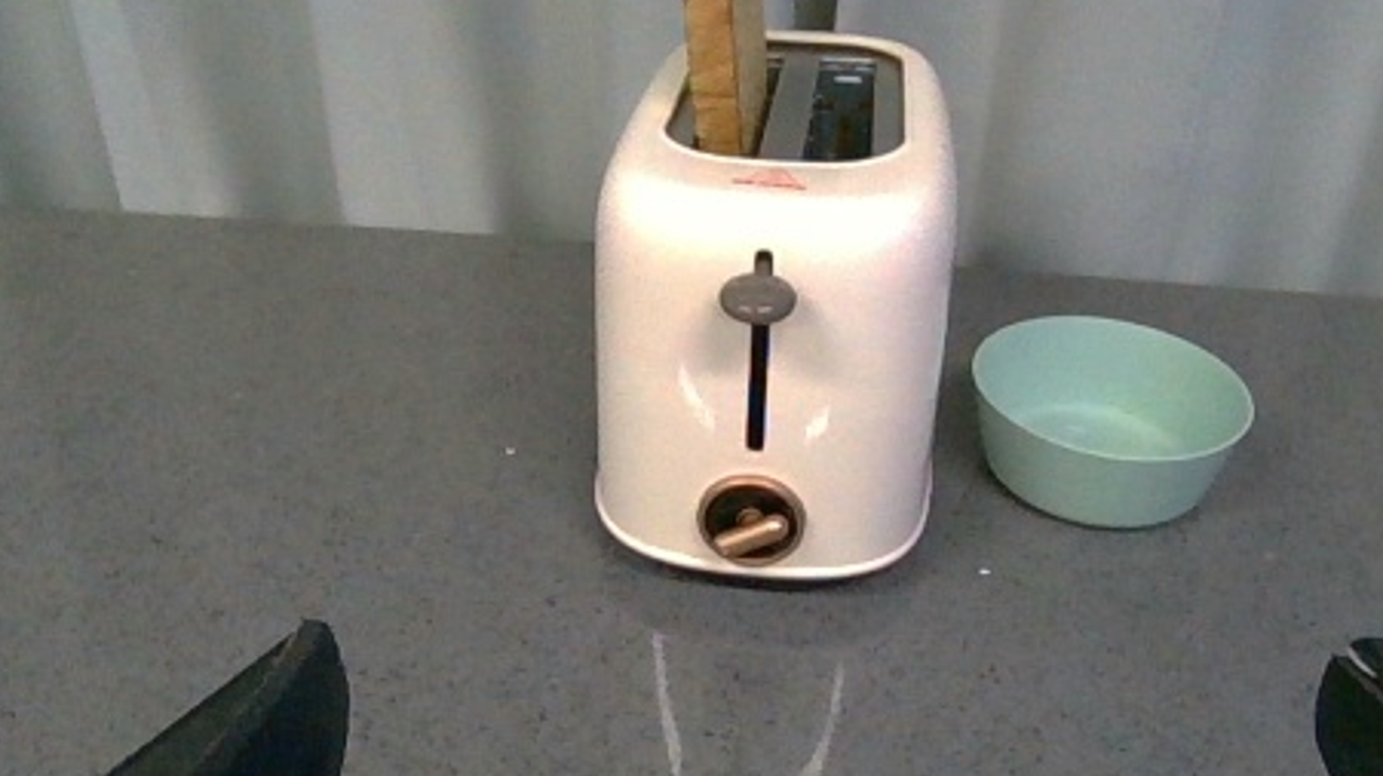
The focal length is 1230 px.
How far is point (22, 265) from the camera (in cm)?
72.3
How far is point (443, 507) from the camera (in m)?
0.52
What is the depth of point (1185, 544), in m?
0.51
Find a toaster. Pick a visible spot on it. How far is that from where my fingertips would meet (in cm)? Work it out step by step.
Where the fingertips would meet: at (820, 674), depth ~ 10.2 cm
Toaster: at (771, 283), depth ~ 38.0 cm
Ahead = object depth - fingertip depth = 38.0 - 10.2 = 27.8 cm
Right of the fingertips ~ 0.9 cm
Down from the fingertips ~ -6.2 cm
Distance = sqrt(ahead**2 + right**2 + down**2) = sqrt(27.8**2 + 0.9**2 + (-6.2)**2) = 28.5 cm
